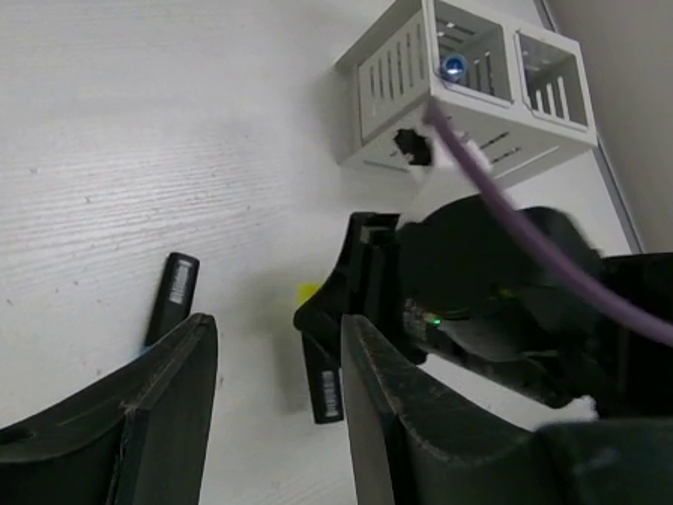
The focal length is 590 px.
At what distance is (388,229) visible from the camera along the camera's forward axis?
35.1cm

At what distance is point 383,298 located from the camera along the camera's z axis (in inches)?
13.75

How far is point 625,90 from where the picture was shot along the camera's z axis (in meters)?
0.777

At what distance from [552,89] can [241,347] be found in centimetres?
37.2

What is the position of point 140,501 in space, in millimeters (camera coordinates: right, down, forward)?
(-27, 34, 78)

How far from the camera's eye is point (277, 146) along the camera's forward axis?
50.7 cm

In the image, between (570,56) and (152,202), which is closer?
(152,202)

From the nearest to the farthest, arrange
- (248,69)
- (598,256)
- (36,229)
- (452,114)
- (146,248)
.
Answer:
(598,256) < (36,229) < (146,248) < (452,114) < (248,69)

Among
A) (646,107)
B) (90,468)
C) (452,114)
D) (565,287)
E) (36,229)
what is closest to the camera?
(90,468)

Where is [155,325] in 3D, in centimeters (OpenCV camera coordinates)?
(-12.7, 5.1, 40.3)

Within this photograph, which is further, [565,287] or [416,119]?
[416,119]

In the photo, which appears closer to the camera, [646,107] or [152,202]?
[152,202]

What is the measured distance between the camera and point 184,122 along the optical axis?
466 millimetres

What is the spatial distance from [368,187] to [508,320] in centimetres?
31.4

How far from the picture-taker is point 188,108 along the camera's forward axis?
1.547ft

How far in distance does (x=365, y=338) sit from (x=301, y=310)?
1.010ft

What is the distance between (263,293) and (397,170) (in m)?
0.193

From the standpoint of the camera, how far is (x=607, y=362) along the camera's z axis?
26.5 cm

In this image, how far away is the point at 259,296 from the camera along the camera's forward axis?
1.521ft

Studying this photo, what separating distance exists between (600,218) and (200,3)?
522 millimetres

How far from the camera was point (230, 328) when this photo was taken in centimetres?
44.4

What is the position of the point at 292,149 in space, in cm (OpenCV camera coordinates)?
(-3.9, -9.0, 51.5)

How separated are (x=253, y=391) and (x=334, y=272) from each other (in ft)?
0.400
